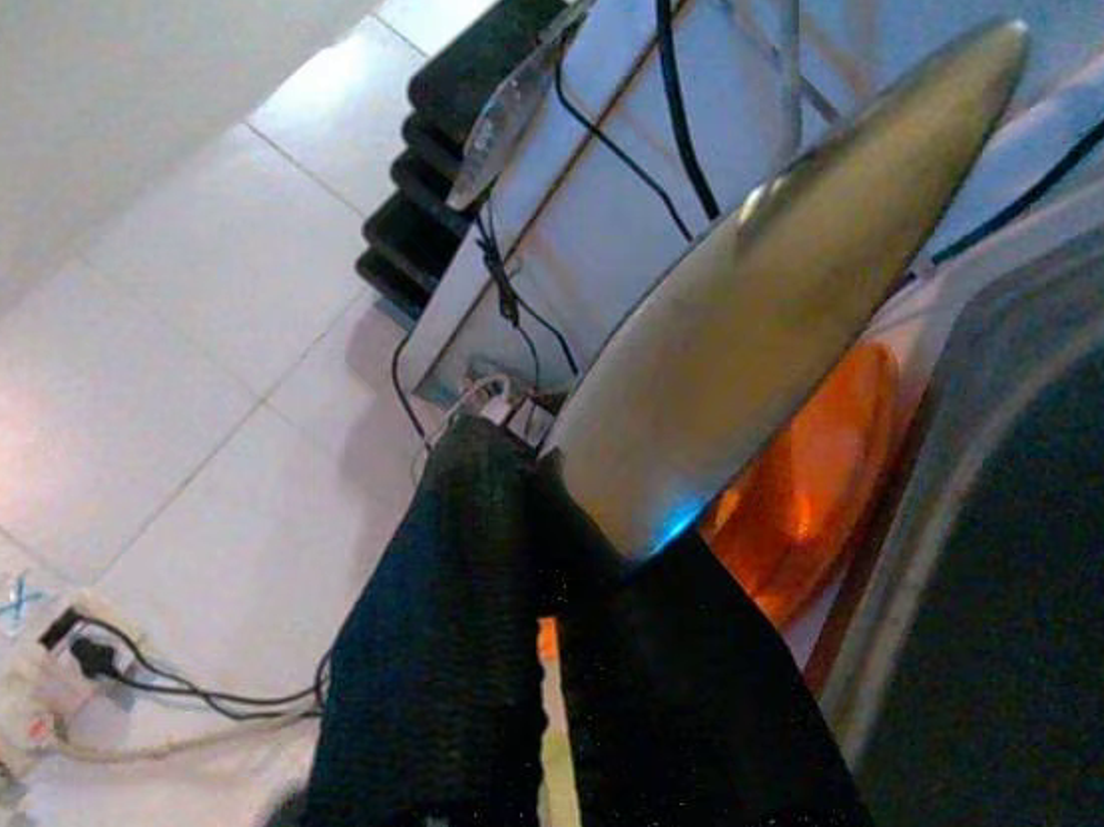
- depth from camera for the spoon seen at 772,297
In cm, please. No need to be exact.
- 6 cm.
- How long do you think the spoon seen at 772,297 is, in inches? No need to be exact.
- 2 in.
